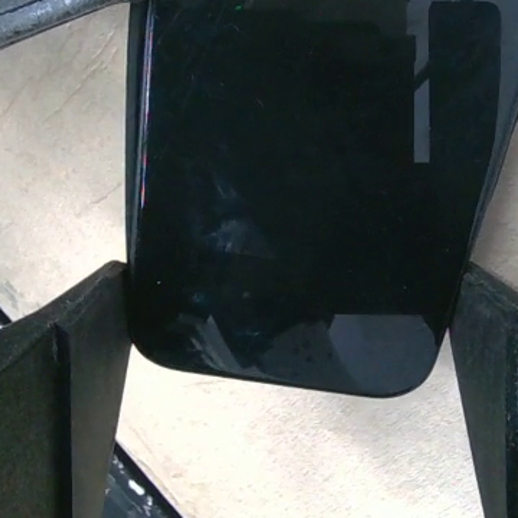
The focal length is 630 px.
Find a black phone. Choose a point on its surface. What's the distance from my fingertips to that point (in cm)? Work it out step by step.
Where the fingertips would meet: at (293, 275), depth ≈ 15.0 cm
Black phone: at (332, 67), depth ≈ 11.5 cm
Ahead = object depth − fingertip depth = 11.5 − 15.0 = -3.5 cm
Right of the fingertips ≈ 0.8 cm
Down from the fingertips ≈ -4.1 cm
Straight-line distance = √(ahead² + right² + down²) = √((-3.5)² + 0.8² + (-4.1)²) = 5.4 cm
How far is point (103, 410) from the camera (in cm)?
11.5
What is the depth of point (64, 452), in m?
0.094
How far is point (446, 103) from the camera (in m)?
0.117
